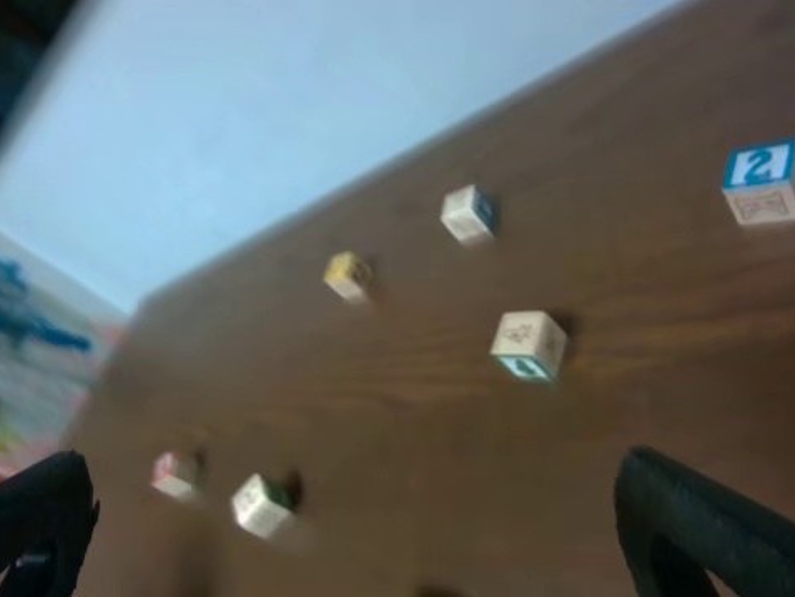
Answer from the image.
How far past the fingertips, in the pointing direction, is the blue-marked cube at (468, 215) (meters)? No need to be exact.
Still 0.35 meters.
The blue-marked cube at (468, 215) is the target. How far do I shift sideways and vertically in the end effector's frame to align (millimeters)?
Move the gripper 97 millimeters right and 52 millimeters down.
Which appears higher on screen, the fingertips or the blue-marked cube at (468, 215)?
The blue-marked cube at (468, 215) is higher in the frame.
